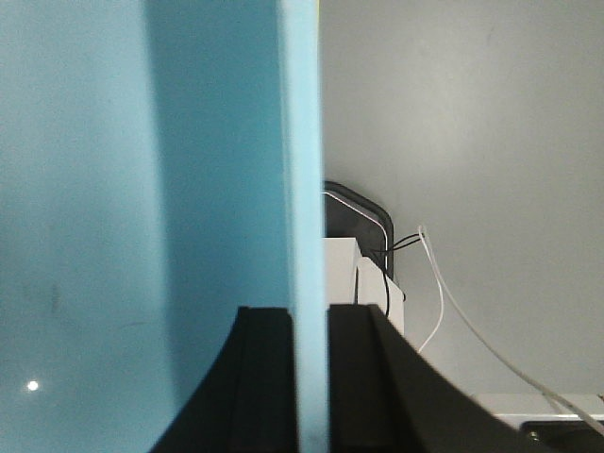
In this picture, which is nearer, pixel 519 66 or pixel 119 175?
pixel 119 175

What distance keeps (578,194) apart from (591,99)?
0.684 ft

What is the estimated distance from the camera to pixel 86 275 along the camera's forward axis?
0.667 ft

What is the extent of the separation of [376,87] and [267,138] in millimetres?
874

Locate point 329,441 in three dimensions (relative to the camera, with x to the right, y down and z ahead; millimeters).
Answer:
(5, 42, 84)

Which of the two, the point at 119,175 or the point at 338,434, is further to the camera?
the point at 119,175

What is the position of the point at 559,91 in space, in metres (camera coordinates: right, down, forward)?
(0.549, -0.256, 0.988)

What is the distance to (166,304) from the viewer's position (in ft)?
0.69

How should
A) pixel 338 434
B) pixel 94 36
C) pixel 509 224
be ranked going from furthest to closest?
pixel 509 224
pixel 94 36
pixel 338 434

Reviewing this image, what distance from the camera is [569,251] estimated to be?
1001 millimetres

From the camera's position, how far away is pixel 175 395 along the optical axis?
21.5 centimetres

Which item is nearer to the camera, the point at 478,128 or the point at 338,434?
the point at 338,434

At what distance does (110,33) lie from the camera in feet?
0.64

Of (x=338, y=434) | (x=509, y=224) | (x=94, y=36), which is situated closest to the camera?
(x=338, y=434)

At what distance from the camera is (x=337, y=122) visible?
109.7 cm

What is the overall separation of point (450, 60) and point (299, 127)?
1009 millimetres

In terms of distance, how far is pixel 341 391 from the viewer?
0.09 m

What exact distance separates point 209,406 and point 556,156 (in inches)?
42.64

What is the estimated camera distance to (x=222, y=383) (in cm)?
8.7

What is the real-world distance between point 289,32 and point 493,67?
1.01m

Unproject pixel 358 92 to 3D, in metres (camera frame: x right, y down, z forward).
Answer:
(0.129, -0.268, 1.046)

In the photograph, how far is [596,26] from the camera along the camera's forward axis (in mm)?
823

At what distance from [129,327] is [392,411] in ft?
0.52
